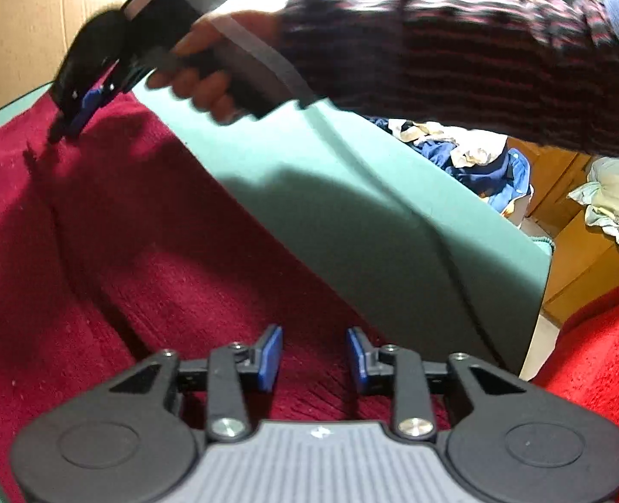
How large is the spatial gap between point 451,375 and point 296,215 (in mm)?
165

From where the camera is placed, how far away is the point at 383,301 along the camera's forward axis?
7.78 inches

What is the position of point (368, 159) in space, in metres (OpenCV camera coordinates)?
(0.056, -0.088, 0.291)

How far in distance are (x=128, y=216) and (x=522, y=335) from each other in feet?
0.958

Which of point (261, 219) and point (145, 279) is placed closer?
point (145, 279)

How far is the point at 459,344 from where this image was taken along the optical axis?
18.7 centimetres

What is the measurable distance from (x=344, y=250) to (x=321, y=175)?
0.078m

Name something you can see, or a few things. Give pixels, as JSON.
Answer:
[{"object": "dark striped sleeve", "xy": [463, 70]}, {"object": "bright red garment", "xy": [604, 378]}]

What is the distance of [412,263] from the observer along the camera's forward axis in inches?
8.74

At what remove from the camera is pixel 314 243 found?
216 mm

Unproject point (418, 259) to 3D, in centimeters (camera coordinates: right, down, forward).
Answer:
(8.0, 0.6, 22.5)

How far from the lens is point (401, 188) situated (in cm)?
27.3

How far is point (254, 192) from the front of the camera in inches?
9.28

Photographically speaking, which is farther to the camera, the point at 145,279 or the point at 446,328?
the point at 446,328

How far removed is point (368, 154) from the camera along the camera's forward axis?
295 millimetres

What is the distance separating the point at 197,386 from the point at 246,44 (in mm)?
166

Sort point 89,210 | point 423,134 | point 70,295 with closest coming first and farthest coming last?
point 70,295 < point 89,210 < point 423,134

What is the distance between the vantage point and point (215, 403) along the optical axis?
0.067m
